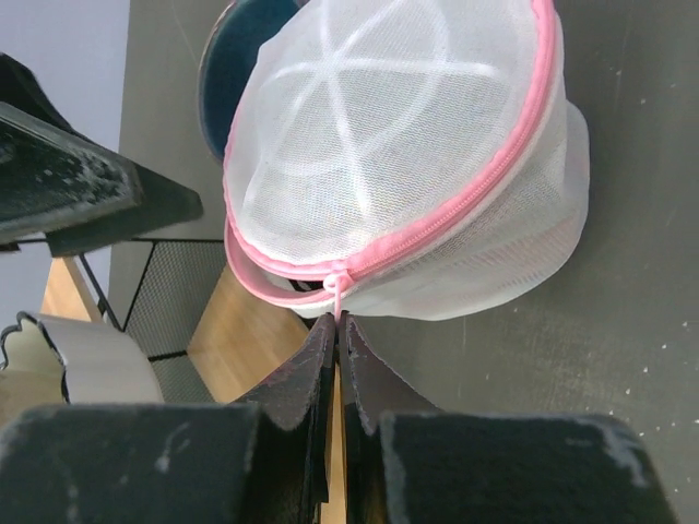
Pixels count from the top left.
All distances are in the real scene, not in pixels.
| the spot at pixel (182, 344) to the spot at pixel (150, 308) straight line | 8 centimeters. |
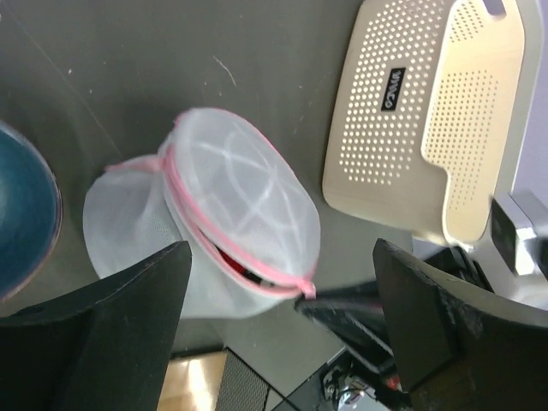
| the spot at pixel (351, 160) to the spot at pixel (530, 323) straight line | 42 centimeters. |
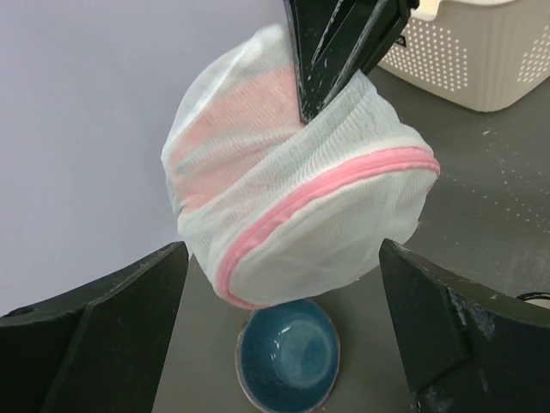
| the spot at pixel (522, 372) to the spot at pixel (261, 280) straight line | 12 centimeters. |
